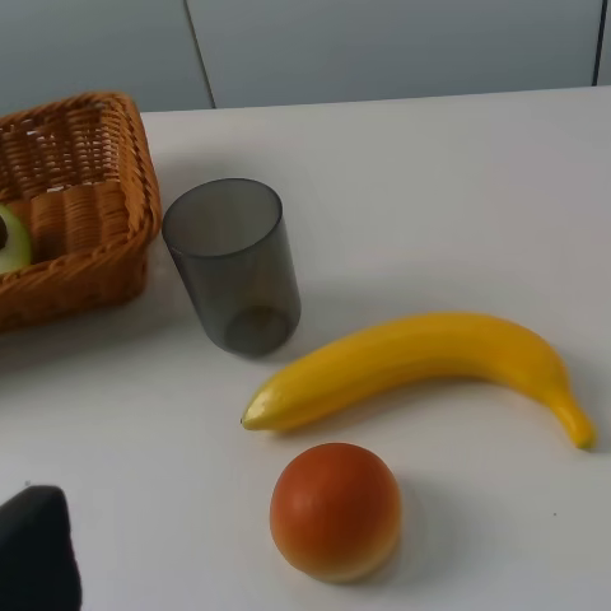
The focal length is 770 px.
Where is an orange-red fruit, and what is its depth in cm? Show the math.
Pixel: (336, 512)
Edges: (335, 443), (335, 581)
Span in the image = 581 - 443 = 138 px
Real span ≈ 6.4 cm
Depth = focal length · real span / span in the image = 770 · 6.4 / 138 = 35.7 cm
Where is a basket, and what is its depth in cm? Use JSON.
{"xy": [68, 162], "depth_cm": 61.3}
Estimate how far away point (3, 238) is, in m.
0.536
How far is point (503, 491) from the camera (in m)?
0.417
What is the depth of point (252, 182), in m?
0.453
